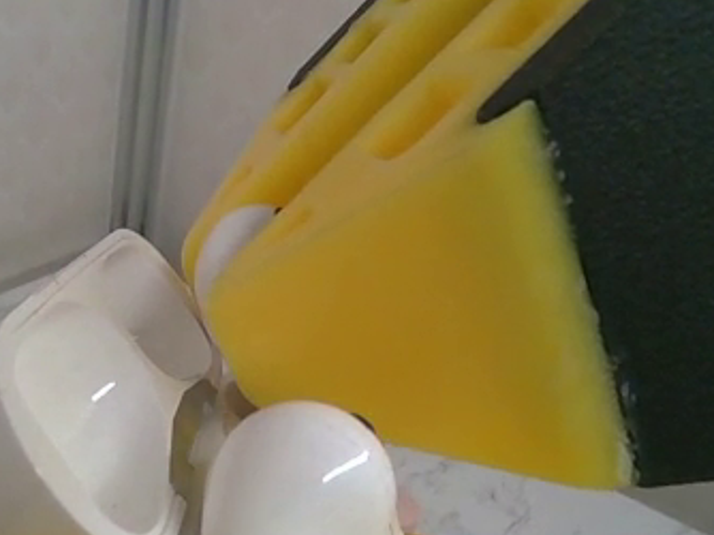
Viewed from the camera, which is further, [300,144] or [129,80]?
[129,80]

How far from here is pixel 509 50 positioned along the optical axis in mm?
74

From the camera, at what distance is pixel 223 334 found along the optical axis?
0.275ft

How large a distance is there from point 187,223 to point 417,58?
0.779 metres

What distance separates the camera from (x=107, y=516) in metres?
0.056

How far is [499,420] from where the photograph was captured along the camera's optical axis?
0.074 meters

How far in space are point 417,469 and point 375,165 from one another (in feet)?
1.850

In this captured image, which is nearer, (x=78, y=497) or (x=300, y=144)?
(x=78, y=497)

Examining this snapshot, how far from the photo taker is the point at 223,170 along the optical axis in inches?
32.32

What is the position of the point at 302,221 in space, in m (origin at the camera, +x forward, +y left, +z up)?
(0.080, 0.005, 0.004)

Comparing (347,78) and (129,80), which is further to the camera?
(129,80)

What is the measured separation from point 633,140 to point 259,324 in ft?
0.122

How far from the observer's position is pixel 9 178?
0.715 meters

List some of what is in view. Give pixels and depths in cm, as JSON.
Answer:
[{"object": "lid", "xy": [63, 435], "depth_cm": 5.7}]

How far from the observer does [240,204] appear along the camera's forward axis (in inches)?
4.06

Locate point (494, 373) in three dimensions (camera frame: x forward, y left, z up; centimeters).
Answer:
(7.2, -1.2, -0.9)

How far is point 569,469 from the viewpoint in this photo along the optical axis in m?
0.073

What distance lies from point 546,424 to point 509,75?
0.095 ft
